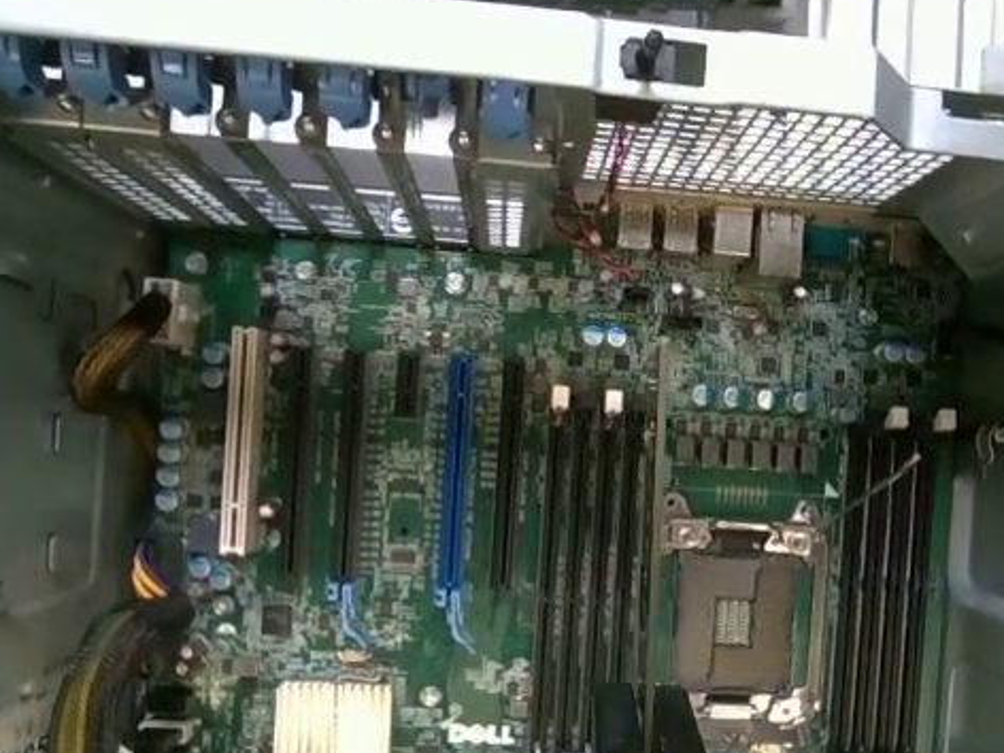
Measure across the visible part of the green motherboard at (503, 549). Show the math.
Physical size ≈ 26.5 cm
Endpoints: (184, 557), (843, 542)
Size in the image = sqrt((843 - 184)^2 + (557 - 542)^2) = 659 px
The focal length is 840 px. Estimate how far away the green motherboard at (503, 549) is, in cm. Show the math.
Depth = focal length * physical size / size in the image = 840 * 26.5 / 659 = 33.8 cm
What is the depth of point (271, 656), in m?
0.330
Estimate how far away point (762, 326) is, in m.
0.336
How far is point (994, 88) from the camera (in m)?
0.211
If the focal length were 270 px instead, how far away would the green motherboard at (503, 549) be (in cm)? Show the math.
Depth = focal length * physical size / size in the image = 270 * 26.5 / 659 = 10.9 cm
